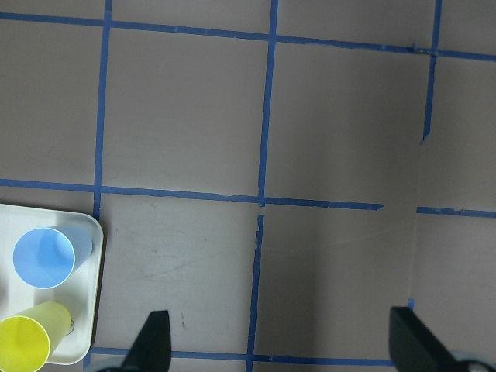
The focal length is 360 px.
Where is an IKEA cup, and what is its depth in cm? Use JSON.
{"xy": [49, 253], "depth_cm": 47.2}
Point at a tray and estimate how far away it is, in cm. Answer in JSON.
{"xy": [76, 294], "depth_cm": 52.2}
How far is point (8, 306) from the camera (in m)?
0.518
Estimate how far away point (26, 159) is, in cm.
51.4
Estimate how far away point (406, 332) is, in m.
0.130
